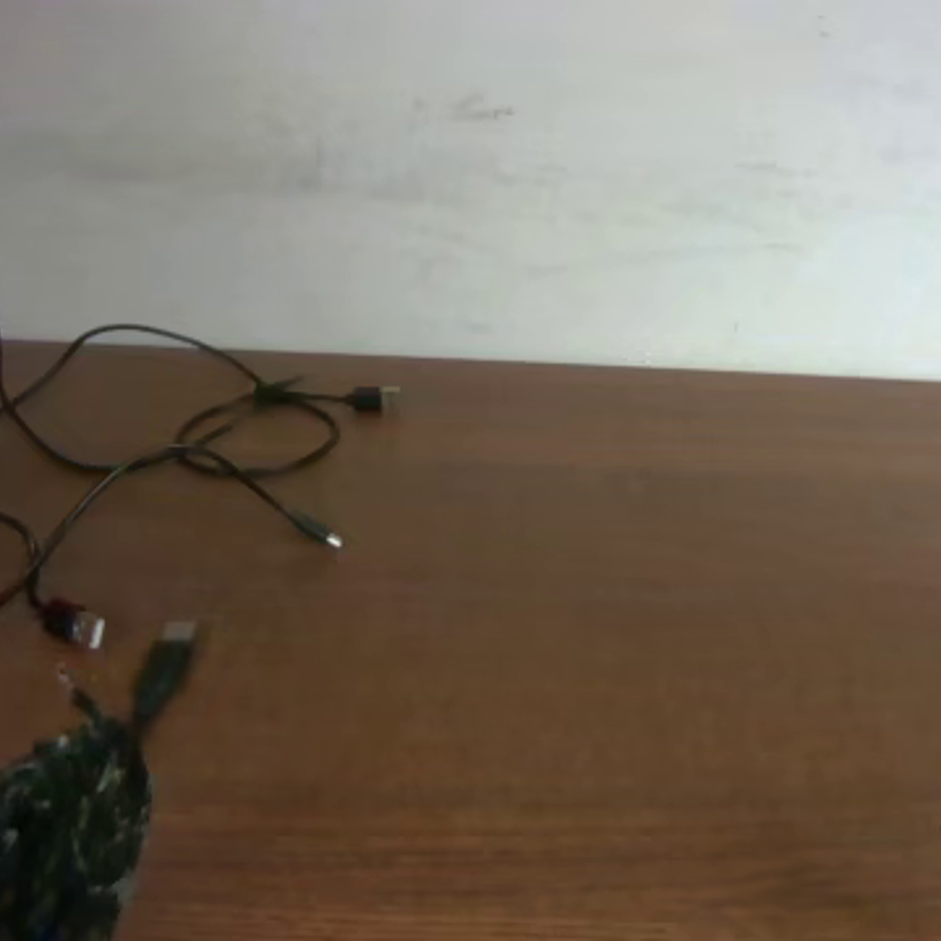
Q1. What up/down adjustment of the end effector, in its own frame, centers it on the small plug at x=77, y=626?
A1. It's 13.8 cm down in the gripper's frame.

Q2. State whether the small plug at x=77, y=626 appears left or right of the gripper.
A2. Left, judging by the image.

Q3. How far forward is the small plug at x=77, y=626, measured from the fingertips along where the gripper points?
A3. 21.3 cm forward.

